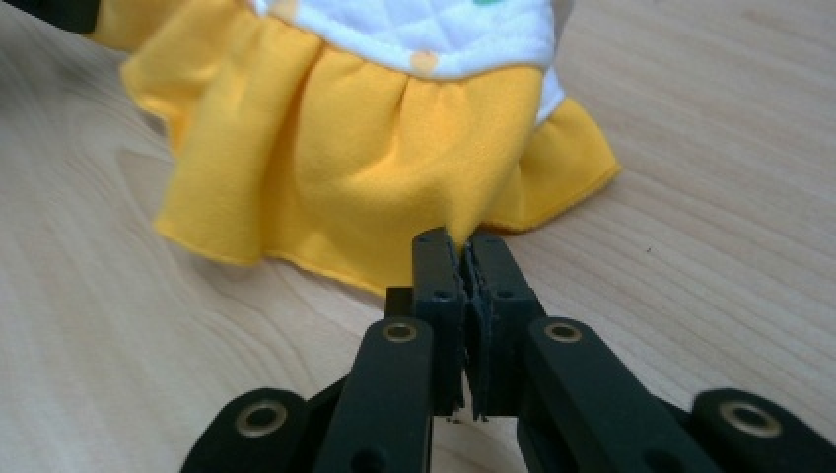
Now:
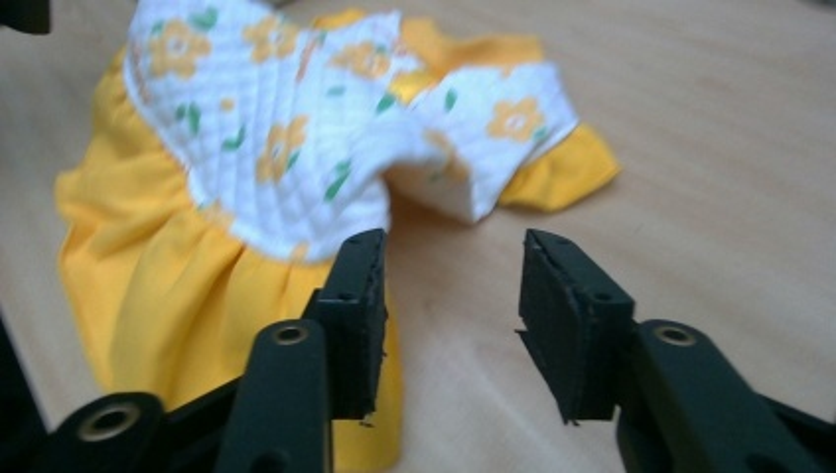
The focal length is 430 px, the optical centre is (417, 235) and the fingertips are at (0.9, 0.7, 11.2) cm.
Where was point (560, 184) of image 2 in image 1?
[536, 189]
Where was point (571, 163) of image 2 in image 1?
[550, 158]
